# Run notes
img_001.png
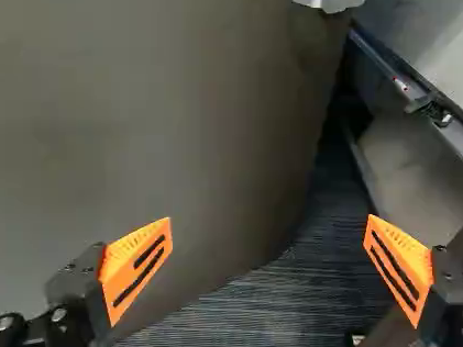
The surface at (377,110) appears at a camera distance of 158.3 cm.
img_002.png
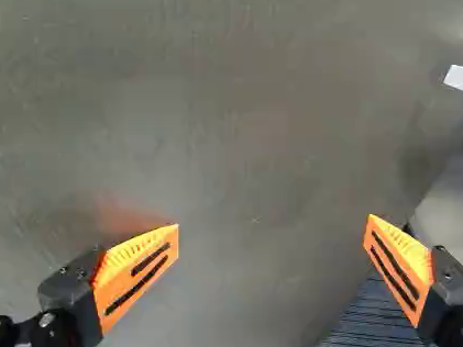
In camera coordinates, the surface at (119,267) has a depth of 13.9 cm.
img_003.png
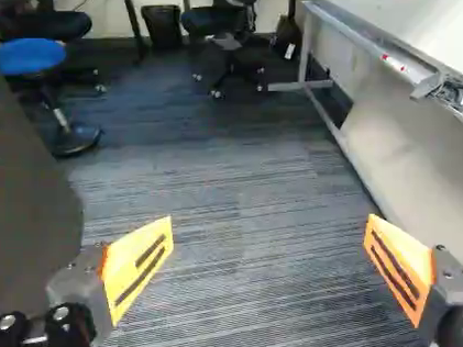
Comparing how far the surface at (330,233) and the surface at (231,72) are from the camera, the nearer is the surface at (330,233).
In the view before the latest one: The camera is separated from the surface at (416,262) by 12.3 cm.
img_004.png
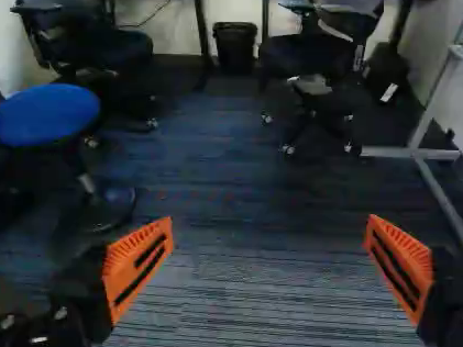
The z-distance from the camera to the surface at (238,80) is 236.7 cm.
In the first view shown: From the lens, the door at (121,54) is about 46.2 cm away.
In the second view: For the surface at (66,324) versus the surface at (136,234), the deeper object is the surface at (136,234).
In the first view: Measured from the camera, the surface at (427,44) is 91.3 cm away.
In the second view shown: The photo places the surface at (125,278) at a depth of 14.4 cm.
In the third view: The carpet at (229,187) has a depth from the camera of 139.7 cm.
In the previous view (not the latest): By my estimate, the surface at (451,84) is 66.2 cm from the camera.
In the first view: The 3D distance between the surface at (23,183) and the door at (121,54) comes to 30.5 cm.
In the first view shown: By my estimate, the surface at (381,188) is 139.8 cm from the camera.
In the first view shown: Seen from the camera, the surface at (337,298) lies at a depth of 104.1 cm.
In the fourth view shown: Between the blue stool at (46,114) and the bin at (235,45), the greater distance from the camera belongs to the bin.
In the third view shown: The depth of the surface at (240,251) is 112.9 cm.
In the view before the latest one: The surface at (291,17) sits 282.7 cm from the camera.
